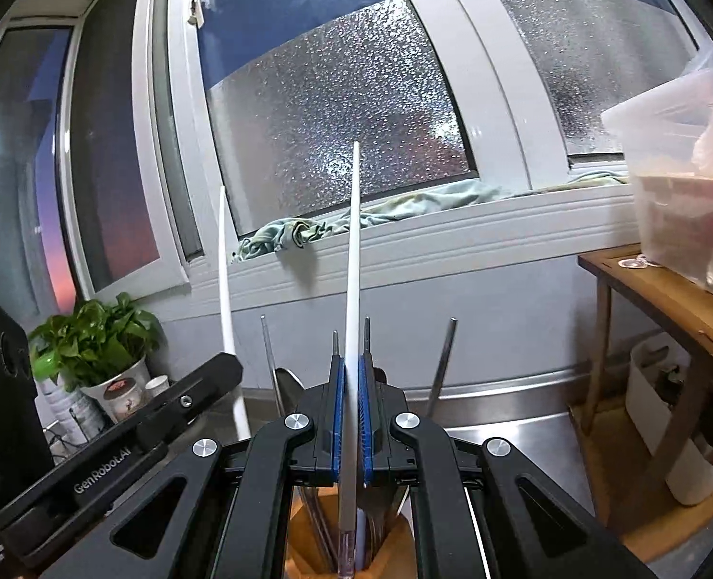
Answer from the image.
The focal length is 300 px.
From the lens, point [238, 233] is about 16.0 in away.
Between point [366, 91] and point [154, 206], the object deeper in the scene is point [154, 206].
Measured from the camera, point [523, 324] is 11.0 in away.
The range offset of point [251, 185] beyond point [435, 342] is 2.3 in.
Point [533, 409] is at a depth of 11.1 in.
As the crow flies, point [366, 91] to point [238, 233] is 10.5 in.
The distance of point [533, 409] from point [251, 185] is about 18.5 in.
